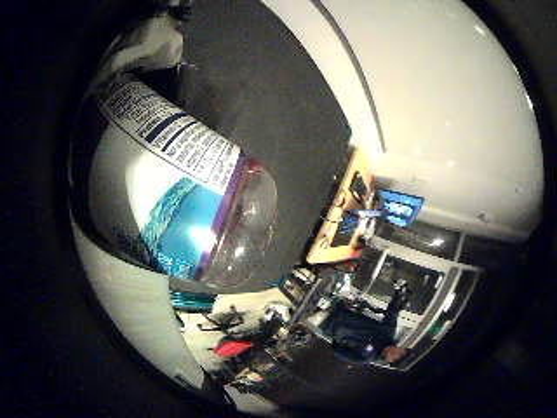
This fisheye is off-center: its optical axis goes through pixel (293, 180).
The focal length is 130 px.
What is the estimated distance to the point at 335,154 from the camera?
578mm

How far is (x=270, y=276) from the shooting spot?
1.350 ft

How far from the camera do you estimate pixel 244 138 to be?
0.30m

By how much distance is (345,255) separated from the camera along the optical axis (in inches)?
36.97

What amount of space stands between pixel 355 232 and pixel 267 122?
1.04 meters

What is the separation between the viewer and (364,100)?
50.3 cm

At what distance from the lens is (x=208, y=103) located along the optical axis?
224mm

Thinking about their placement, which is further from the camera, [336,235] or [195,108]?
[336,235]

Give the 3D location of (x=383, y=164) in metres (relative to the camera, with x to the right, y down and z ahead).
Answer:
(0.602, -0.112, 0.877)

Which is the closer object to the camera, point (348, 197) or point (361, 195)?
point (348, 197)

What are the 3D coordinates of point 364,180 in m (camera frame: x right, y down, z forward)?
(0.466, 0.003, 0.930)

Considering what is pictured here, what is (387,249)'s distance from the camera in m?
1.30

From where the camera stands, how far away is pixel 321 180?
53.0 centimetres

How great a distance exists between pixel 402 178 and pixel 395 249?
99.7 cm

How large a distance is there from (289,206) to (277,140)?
21.4cm

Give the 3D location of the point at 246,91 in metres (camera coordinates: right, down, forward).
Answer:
(-0.140, -0.222, 0.278)

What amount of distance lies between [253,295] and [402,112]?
222.2 centimetres

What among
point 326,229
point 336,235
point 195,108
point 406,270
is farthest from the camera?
point 406,270

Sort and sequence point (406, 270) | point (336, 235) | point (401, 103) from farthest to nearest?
point (406, 270) → point (336, 235) → point (401, 103)

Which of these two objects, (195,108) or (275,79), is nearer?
(195,108)

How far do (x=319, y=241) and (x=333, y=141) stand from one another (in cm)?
48.3

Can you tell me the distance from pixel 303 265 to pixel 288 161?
5.162 feet

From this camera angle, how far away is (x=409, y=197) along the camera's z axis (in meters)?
0.72
